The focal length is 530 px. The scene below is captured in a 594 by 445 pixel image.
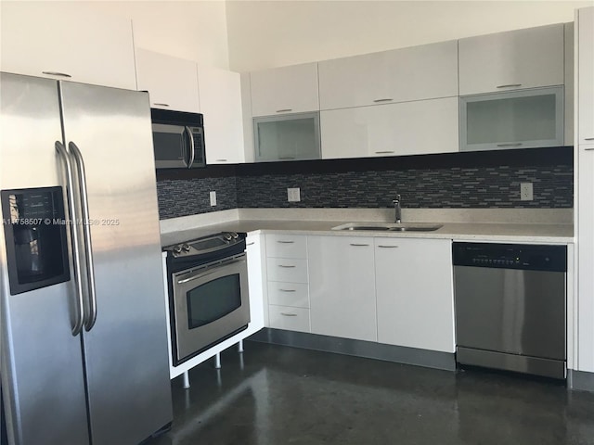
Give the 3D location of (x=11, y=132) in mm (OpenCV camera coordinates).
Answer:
(-1053, -334, 1942)

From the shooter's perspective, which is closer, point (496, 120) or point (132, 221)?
point (132, 221)

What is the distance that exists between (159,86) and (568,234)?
103 inches

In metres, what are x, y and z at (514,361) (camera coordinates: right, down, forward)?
(1.30, 0.83, 3.15)

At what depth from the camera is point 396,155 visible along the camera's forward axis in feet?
11.9

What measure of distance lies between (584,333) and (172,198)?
2829mm

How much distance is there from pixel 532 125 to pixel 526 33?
54 centimetres

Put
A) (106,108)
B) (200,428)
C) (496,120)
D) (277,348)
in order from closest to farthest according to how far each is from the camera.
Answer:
(106,108)
(200,428)
(496,120)
(277,348)

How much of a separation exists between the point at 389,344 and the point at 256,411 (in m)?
1.06

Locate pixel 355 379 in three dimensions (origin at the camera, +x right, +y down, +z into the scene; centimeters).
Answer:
(37, 99, 330)

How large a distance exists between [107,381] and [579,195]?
8.46 feet

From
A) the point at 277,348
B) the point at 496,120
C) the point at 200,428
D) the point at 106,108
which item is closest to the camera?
the point at 106,108

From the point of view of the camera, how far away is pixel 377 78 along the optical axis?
362cm

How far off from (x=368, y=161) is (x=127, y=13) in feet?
6.62

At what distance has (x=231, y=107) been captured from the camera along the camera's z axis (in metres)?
4.08

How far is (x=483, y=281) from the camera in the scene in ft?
10.4

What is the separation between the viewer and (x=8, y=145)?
76.1 inches

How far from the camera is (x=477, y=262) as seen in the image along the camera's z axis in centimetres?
318

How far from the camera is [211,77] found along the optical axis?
3.85 meters

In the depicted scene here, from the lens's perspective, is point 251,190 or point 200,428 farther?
point 251,190

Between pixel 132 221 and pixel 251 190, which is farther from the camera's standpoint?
pixel 251 190

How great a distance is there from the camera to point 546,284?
9.87 feet

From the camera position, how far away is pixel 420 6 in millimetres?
3771
